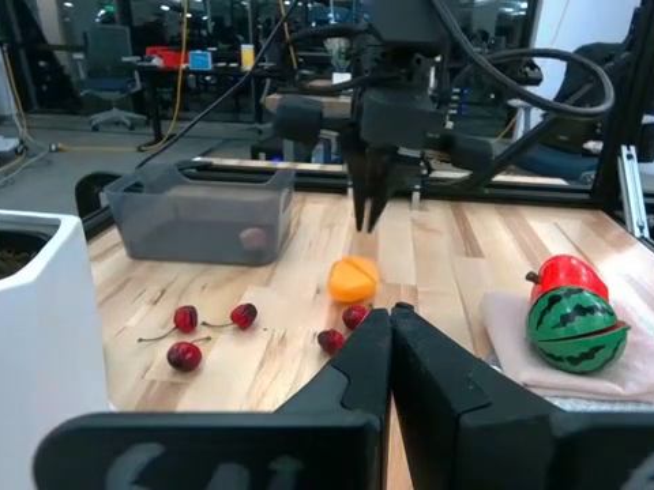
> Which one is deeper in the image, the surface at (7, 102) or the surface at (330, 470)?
surface at (7, 102)
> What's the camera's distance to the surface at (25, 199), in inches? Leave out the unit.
114.2
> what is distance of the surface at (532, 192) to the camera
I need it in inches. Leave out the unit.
28.5
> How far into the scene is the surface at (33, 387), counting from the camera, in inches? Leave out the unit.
7.5
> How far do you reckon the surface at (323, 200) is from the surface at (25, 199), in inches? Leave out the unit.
115.2
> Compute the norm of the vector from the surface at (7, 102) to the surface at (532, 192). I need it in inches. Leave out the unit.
183.2
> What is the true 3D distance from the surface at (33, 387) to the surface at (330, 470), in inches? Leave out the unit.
7.9
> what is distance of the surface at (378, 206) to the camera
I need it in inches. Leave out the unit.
15.9
